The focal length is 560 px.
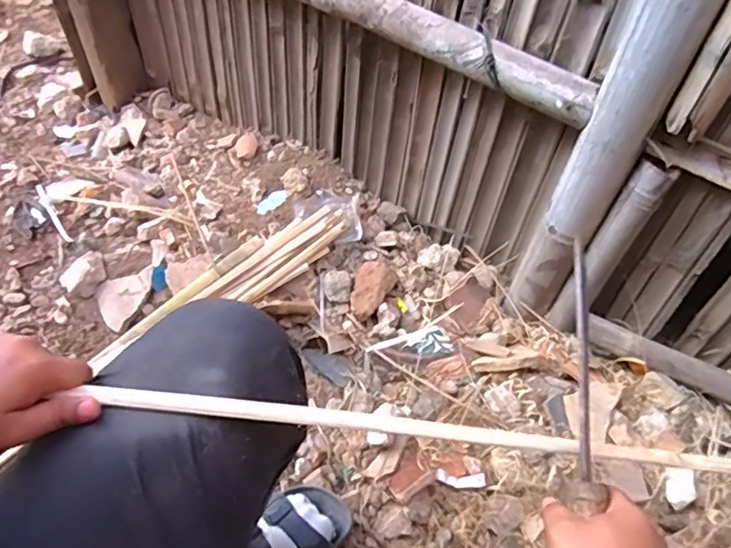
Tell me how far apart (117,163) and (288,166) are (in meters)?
0.352

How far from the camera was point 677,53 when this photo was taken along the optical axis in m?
0.602

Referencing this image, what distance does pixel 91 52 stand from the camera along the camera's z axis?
3.773 ft

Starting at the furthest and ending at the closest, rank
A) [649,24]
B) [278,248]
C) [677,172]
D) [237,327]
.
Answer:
[278,248]
[677,172]
[649,24]
[237,327]

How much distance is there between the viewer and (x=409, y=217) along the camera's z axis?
1039 millimetres

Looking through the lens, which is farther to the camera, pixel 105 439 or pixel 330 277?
pixel 330 277

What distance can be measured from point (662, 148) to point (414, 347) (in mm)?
447

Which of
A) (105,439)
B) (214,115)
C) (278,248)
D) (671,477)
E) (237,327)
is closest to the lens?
(105,439)

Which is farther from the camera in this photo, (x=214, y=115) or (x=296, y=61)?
(x=214, y=115)

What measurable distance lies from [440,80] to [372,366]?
1.494 ft

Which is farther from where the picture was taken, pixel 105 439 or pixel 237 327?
pixel 237 327

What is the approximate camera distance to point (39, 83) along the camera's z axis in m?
1.248

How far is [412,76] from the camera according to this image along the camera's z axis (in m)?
0.869

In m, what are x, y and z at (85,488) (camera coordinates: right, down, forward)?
(-0.204, 0.157, 0.409)

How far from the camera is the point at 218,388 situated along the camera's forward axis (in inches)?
17.90

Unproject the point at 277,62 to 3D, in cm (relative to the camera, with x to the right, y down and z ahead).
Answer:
(-15.6, -37.5, 99.3)

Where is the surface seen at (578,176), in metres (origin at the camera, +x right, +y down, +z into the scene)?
(0.284, -0.130, 0.745)

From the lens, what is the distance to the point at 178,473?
1.415 feet

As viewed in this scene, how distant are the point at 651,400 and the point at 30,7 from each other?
64.35 inches

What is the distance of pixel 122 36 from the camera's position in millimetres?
1143

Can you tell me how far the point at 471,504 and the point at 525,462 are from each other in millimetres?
101

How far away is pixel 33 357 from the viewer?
0.425m

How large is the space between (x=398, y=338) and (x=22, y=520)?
0.583 m
